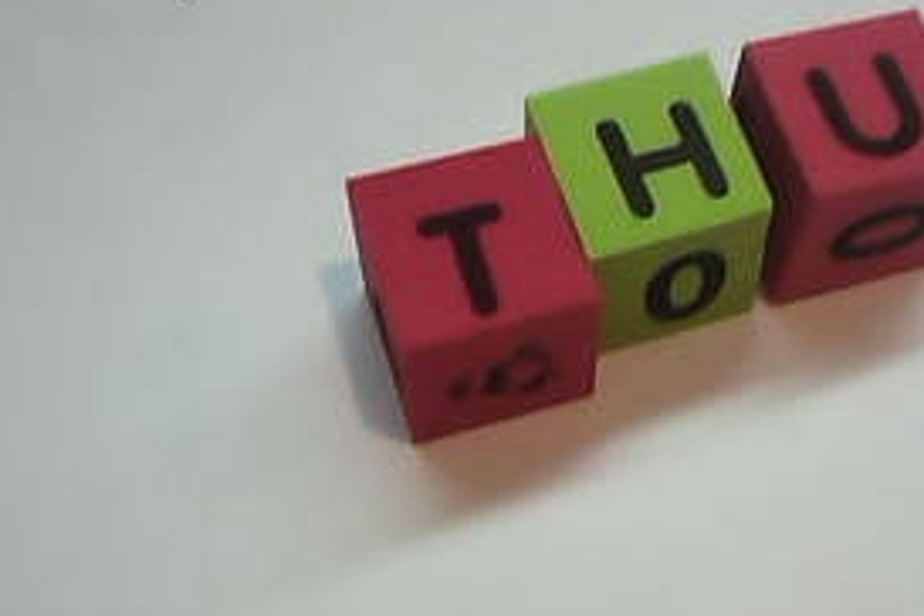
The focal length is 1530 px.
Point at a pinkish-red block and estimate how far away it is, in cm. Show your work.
Pixel: (485, 296)
Edge pixels: (447, 158), (518, 413)
Size in pixels = √((518 − 447)² + (413 − 158)²) = 265 px
Physical size ≈ 6.7 cm
Distance from the camera = focal length × physical size / size in pixels = 1530 × 6.7 / 265 = 38.7 cm
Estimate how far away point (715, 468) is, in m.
0.404
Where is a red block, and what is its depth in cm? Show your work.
Pixel: (871, 147)
Edge pixels: (839, 24), (886, 273)
Size in pixels = √((886 − 839)² + (273 − 24)²) = 253 px
Physical size ≈ 6.8 cm
Distance from the camera = focal length × physical size / size in pixels = 1530 × 6.8 / 253 = 41.1 cm
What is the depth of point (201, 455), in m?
0.396
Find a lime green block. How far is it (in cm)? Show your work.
Pixel: (658, 177)
Edge pixels: (620, 77), (705, 323)
Size in pixels = √((705 − 620)² + (323 − 77)²) = 260 px
Physical size ≈ 6.9 cm
Distance from the camera = focal length × physical size / size in pixels = 1530 × 6.9 / 260 = 40.6 cm
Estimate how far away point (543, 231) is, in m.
0.373
